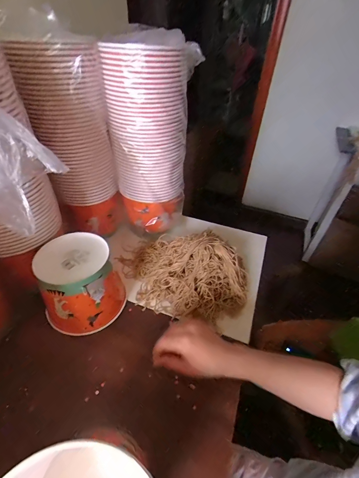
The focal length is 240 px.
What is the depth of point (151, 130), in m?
0.482
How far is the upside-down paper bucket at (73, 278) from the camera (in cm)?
47.6
